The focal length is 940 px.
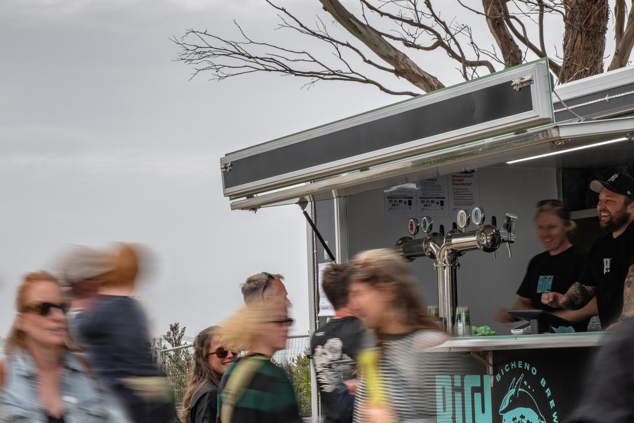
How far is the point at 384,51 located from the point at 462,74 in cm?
140

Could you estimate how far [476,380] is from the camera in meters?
5.99

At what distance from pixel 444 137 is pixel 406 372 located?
2105 millimetres

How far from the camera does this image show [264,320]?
11.9 feet

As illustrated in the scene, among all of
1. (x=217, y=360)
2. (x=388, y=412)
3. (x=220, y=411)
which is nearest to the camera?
(x=388, y=412)

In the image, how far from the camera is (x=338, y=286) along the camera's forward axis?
5077 millimetres

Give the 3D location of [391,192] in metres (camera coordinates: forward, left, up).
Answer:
(7.63, -0.60, 0.15)

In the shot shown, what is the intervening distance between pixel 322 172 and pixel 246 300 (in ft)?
4.39

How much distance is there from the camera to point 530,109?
4.69 meters

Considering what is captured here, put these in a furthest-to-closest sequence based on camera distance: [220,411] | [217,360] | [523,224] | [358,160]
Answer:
[523,224] > [358,160] > [217,360] > [220,411]

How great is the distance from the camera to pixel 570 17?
41.6 ft

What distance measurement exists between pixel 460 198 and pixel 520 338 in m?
2.47

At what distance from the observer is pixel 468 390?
6.03 meters

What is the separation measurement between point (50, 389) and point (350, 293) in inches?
62.0

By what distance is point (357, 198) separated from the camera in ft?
24.7

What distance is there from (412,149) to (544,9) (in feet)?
27.2

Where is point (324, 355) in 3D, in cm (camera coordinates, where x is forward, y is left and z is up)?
(493, -4, -76)

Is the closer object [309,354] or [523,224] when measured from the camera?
[309,354]

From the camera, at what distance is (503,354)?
19.0 feet

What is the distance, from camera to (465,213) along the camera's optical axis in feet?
23.6

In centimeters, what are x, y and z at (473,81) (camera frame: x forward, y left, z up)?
(508, -84, 70)

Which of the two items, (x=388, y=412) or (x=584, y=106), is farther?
(x=584, y=106)

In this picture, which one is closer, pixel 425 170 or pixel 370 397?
pixel 370 397
